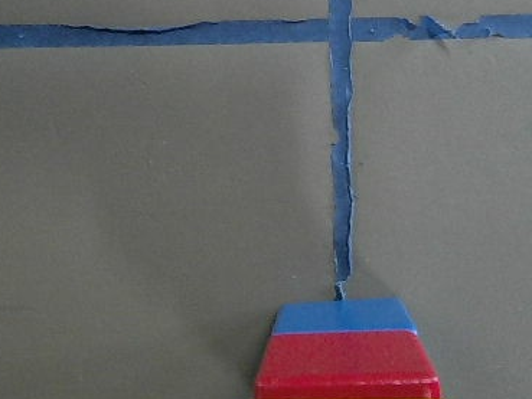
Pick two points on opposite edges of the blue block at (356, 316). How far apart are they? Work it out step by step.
Physical span: about 4.9 cm
Endpoints: (277, 317), (408, 316)
Span in the image = sqrt((408 - 277)^2 + (317 - 316)^2) = 131 px
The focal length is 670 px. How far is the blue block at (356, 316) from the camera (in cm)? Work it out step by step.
Depth = focal length * physical span / span in the image = 670 * 4.9 / 131 = 25.1 cm
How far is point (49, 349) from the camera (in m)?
0.279
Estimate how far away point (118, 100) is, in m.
0.282
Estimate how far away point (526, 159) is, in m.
0.278
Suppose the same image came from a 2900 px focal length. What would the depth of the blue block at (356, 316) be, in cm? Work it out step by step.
Depth = focal length * physical span / span in the image = 2900 * 4.9 / 131 = 108.5 cm
